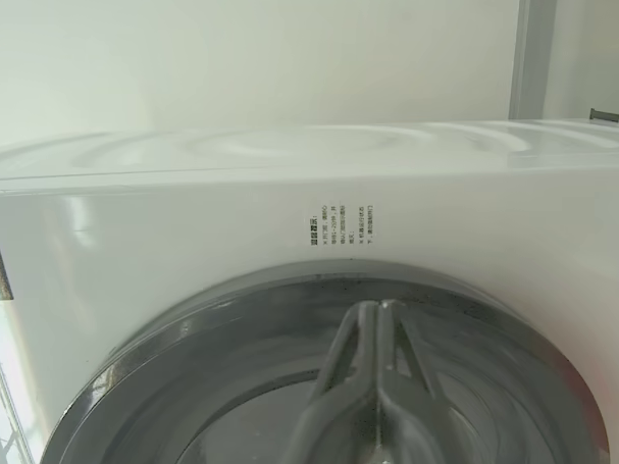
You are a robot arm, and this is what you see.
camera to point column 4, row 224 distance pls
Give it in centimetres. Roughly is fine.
38

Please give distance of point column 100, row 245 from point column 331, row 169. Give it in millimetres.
173

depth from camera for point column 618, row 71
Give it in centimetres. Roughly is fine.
73

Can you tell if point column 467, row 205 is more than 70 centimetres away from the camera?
no

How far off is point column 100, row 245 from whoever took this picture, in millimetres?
384

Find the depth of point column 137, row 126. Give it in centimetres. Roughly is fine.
95

